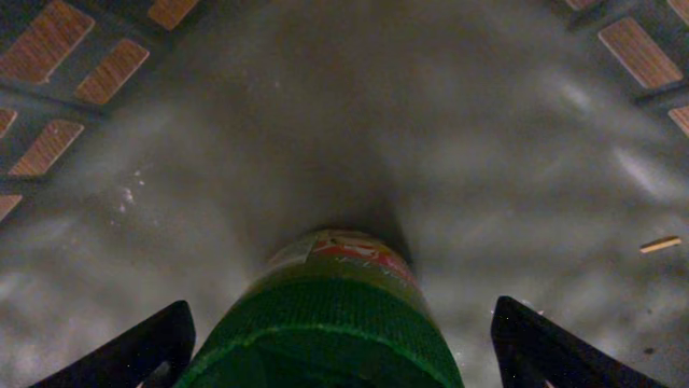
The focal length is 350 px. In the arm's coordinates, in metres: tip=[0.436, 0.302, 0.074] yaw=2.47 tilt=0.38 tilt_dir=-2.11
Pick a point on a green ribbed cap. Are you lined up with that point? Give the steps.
Green ribbed cap: pixel (327, 334)
Where the gripper would land: (341, 318)
Error right in the picture ≈ -0.001 m
Error up in the picture ≈ 0.011 m (measured in the arm's xy plane; from this camera angle, the point appears below the landing spot)
Picture right, in the arm's axes = (cos(yaw), sin(yaw)) = (cos(2.47), sin(2.47)) = (-0.783, 0.622)
Picture up, in the arm's axes = (-sin(yaw), cos(yaw)) = (-0.622, -0.783)
Move = error right · picture right + error up · picture up = -0.001 · (-0.783, 0.622) + 0.011 · (-0.622, -0.783) = (-0.006, -0.009) m
Goal = tip + move = (0.436, 0.302) + (-0.006, -0.009) = (0.430, 0.293) m
Distance to move = √((-0.006)² + (-0.009)²) = 0.011 m
Lined up (within 0.02 m)? 0.011 < 0.02, so yes
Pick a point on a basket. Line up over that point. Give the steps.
Basket: pixel (486, 140)
Where the gripper would land: (341, 318)
Error right in the picture ≈ 0.054 m
Error up in the picture ≈ 0.053 m
Picture right, in the arm's axes = (cos(yaw), sin(yaw)) = (cos(2.47), sin(2.47)) = (-0.783, 0.622)
Picture up, in the arm's axes = (-sin(yaw), cos(yaw)) = (-0.622, -0.783)
Move = error right · picture right + error up · picture up = 0.054 · (-0.783, 0.622) + 0.053 · (-0.622, -0.783) = (-0.075, -0.008) m
Goal = tip + move = (0.436, 0.302) + (-0.075, -0.008) = (0.361, 0.294) m
Distance to move = √((-0.075)² + (-0.008)²) = 0.075 m
Lined up before moving (within 0.02 m)? 0.075 ≥ 0.02, so no
